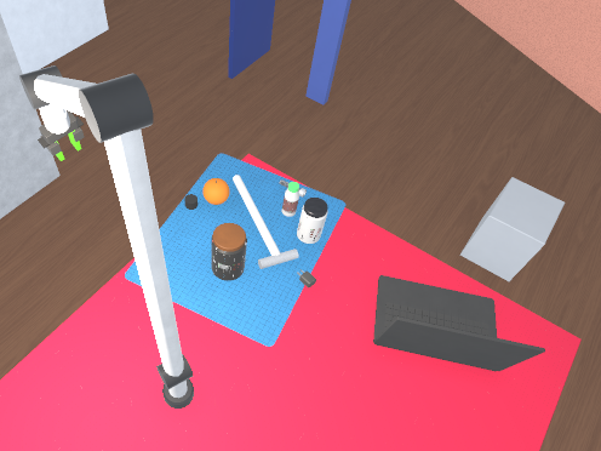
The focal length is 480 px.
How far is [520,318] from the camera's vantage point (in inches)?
52.55

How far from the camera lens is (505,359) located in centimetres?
113.3

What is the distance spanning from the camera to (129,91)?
0.476 meters

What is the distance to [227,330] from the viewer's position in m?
1.177

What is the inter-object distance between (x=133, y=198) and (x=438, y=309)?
3.143 feet

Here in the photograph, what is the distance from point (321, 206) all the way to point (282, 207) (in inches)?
6.45

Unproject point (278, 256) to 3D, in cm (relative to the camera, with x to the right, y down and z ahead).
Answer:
(-6.2, 8.4, 131.1)

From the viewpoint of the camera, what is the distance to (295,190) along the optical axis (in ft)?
4.484

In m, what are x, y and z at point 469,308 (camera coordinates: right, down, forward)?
(0.441, 0.221, 1.315)

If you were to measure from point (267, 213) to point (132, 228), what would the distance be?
0.845 metres

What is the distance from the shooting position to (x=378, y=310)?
126.7 cm

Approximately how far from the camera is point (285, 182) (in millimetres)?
1498

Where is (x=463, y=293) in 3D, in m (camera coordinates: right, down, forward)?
(0.433, 0.187, 1.342)

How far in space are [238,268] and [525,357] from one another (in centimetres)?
68.9

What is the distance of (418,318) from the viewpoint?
4.169 ft

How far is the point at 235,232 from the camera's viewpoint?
119.2cm
